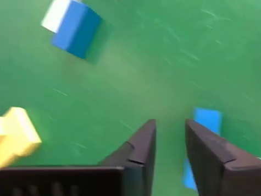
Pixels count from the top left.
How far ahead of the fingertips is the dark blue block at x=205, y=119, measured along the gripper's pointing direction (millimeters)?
58 mm forward.
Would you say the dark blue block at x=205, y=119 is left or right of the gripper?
right
